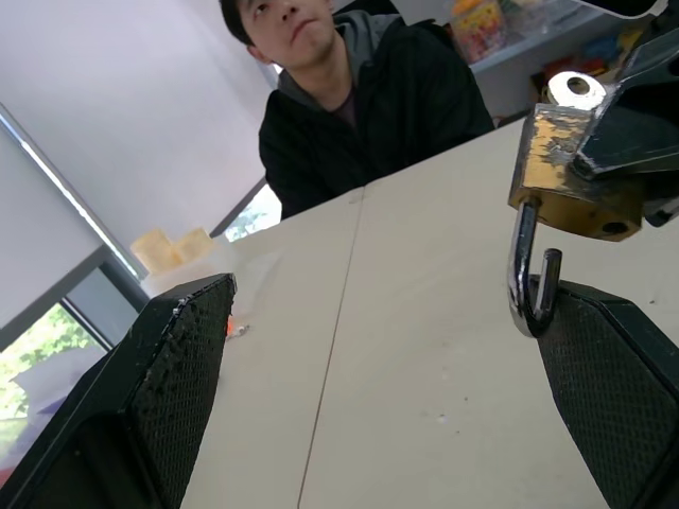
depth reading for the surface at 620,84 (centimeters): 8.6
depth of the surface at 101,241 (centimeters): 83.7
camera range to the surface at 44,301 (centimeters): 68.3
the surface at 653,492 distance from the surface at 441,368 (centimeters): 23.1
